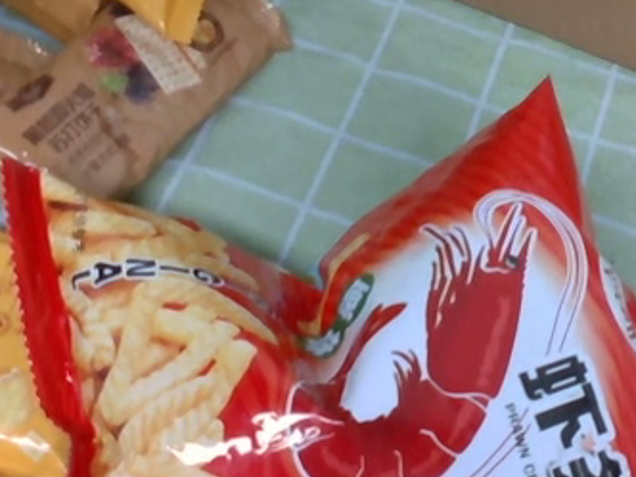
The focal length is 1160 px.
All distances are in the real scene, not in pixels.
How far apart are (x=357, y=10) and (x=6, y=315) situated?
0.215m

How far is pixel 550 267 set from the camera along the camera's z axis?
342 millimetres

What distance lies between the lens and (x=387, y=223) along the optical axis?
1.215 ft

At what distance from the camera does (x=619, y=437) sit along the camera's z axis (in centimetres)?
33.3

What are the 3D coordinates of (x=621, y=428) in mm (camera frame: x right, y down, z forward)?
(89, 56, 334)

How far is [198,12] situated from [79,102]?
0.059 m

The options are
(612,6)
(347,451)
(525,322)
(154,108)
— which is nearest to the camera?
(347,451)

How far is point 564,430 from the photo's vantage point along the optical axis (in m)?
0.324

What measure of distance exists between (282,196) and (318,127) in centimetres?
3.9

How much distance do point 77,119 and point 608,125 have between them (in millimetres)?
215

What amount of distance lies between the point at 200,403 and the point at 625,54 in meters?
0.279

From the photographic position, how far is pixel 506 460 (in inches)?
12.35

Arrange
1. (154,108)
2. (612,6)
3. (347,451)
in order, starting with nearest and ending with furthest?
(347,451) → (154,108) → (612,6)

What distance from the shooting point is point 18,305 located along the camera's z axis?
37.2cm

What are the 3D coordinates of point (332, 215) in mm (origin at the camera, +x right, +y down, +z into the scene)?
(5, -9, 438)

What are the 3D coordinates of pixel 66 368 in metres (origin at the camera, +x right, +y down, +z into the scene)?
(-0.071, 0.037, 0.334)

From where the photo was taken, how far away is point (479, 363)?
31.8cm

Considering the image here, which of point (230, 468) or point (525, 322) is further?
point (525, 322)

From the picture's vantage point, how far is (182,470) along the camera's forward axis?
302 millimetres

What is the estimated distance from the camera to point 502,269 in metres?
0.336

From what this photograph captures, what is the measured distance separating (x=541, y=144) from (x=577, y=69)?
0.461 feet

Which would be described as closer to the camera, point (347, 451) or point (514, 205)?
point (347, 451)
